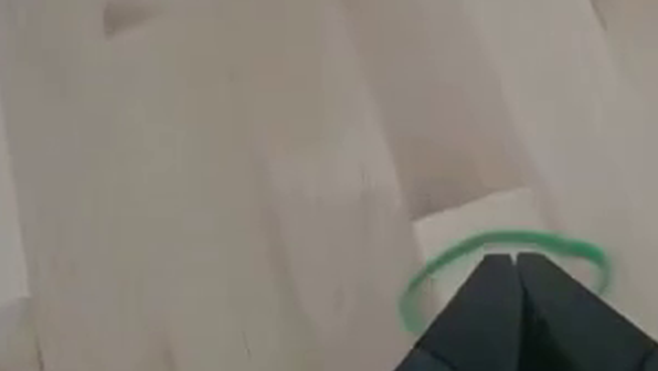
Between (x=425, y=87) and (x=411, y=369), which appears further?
(x=425, y=87)

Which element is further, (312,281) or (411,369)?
(312,281)

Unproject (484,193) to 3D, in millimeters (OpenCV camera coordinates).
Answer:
(57, 3, 256)

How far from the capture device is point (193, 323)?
26.1 cm

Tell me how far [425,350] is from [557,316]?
1.8cm

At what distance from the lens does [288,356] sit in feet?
0.82

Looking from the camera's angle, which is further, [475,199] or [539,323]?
[475,199]

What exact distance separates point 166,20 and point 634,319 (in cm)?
21.4

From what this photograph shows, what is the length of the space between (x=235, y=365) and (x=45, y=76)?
0.14 metres

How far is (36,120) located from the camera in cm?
29.7

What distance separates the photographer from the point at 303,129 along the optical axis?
0.906 feet

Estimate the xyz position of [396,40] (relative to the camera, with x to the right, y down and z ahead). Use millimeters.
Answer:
(27, -57, 280)

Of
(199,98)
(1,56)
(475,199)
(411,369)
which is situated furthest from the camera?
(1,56)

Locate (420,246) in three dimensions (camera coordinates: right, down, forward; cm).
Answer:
(3.3, 2.2, 25.4)

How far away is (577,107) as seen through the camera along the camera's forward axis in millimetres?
259

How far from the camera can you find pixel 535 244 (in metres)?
0.25

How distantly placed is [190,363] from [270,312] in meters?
0.03

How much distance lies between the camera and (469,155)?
26.1 centimetres

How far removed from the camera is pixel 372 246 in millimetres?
258

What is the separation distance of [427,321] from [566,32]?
0.405 feet

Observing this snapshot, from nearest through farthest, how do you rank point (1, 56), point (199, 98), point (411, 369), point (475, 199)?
point (411, 369), point (475, 199), point (199, 98), point (1, 56)

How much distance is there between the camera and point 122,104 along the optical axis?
0.29 metres
